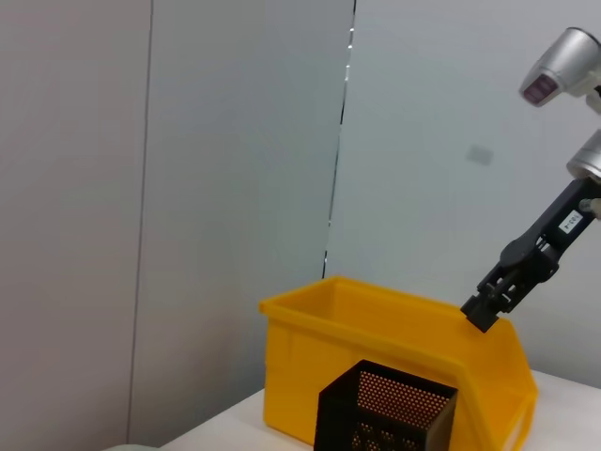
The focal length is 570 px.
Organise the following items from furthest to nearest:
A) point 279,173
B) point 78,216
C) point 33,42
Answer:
point 279,173 > point 78,216 > point 33,42

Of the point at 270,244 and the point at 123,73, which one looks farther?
the point at 270,244

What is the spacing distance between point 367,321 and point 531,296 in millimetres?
289

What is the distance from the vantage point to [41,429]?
1.428 feet

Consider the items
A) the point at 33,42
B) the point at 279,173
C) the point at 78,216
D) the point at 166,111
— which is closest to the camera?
the point at 33,42

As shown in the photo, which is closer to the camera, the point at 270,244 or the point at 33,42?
the point at 33,42

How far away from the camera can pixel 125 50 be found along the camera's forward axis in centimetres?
44.3

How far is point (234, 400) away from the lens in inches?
26.40

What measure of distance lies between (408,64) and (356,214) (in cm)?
22.0

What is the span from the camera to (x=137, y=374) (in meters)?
0.518

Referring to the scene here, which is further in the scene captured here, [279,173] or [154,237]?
[279,173]

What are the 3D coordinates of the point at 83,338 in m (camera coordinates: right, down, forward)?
(-0.166, 0.088, 0.455)

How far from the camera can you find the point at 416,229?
804 millimetres

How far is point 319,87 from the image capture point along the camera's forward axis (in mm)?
745

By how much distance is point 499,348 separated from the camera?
518 millimetres

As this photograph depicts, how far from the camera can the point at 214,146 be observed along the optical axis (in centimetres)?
56.3

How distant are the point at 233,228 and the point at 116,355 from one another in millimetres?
187

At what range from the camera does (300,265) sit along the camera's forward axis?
0.783 metres

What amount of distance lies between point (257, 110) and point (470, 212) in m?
0.332

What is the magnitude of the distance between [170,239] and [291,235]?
24.5 cm

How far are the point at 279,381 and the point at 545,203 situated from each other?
0.434 m

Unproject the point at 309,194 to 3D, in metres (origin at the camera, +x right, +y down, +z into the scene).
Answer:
(0.022, -0.044, 0.774)

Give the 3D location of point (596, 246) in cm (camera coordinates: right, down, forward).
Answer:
(37.5, 2.4, 71.3)
